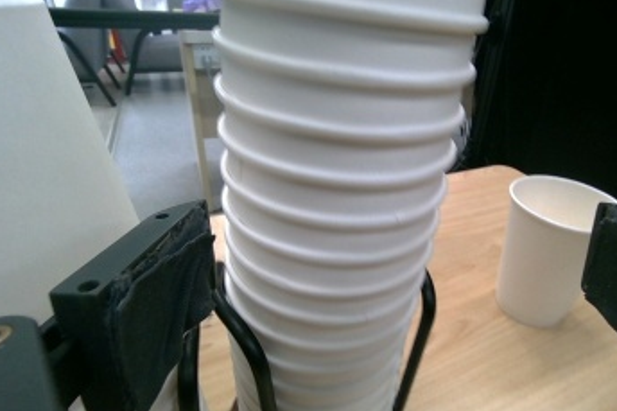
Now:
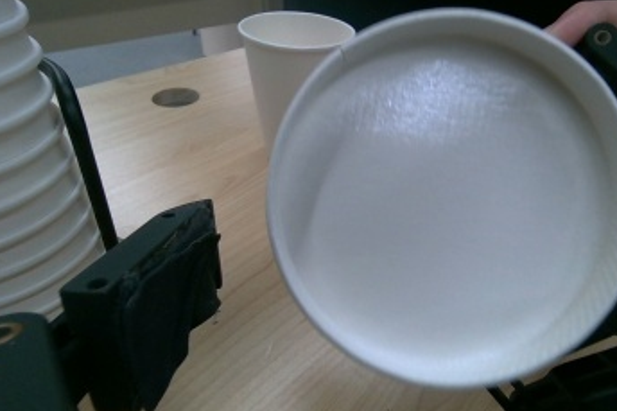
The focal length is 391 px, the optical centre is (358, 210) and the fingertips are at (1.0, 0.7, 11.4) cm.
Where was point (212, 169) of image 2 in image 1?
[445, 307]
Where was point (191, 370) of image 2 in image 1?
out of view
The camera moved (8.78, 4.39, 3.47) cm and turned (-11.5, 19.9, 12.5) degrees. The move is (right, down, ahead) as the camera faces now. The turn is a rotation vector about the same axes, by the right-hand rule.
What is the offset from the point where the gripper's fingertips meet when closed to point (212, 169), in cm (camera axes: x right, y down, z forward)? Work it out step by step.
Same point in image 1: (445, 307)
Lens distortion: small
Corrected for the turn = (445, 307) rotated by (11.5, -19.9, -12.5) degrees = (317, 220)
Disparity in x = 317 - 212 = 105 px
Pixels from centre = 317 - 358 = -41 px
Depth = (focal length · move right - pixels from centre · move ahead) / disparity = (391 · 8.78 - (-41) · 3.47) / 105 = (3432.98 - (-142.27)) / 105 = 3575.25 / 105 = 34.0 cm
Right of the camera = (x - centre x) · depth / focal length = (212 - 358) · 34.0 / 391 = -12.7 cm
Down from the camera = (y - centre y) · depth / focal length = (169 - 210) · 34.0 / 391 = -3.6 cm
From the fingertips = (right, down, depth) - fingertips = (-12.7, -3.6, 34.0) - (1.0, 0.7, 11.4) = (-13.7, -4.3, 22.6) cm
Between the fingers? no
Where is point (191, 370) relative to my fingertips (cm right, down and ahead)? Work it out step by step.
Same point in image 1: out of view, so can't triangulate
Depth by eye ≈ 19.9 cm
Right of the camera = (x - centre x) · depth / focal length = (191 - 358) · 19.9 / 391 = -8.5 cm
Down from the camera = (y - centre y) · depth / focal length = (370 - 210) · 19.9 / 391 = 8.1 cm
From the fingertips = (right, down, depth) - fingertips = (-8.5, 8.1, 19.9) - (1.0, 0.7, 11.4) = (-9.5, 7.4, 8.5) cm
Between the fingers? no
